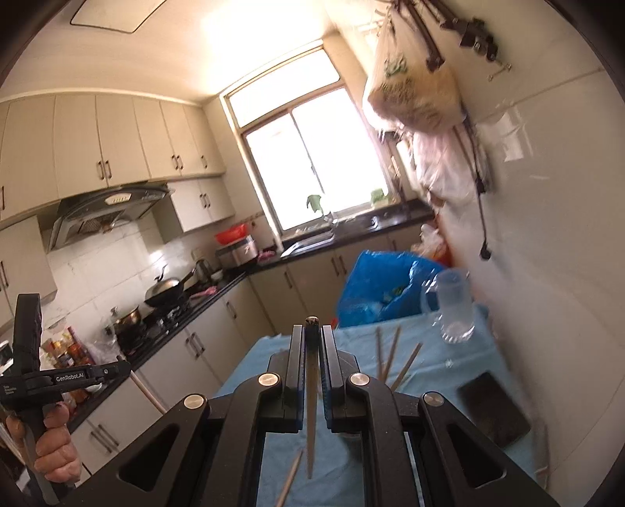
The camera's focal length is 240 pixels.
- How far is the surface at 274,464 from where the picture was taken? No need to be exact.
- I'd estimate 32 cm.
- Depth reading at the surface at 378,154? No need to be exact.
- Estimated at 177 cm.
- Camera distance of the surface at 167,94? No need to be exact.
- About 145 cm.
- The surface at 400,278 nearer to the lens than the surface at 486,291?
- No.
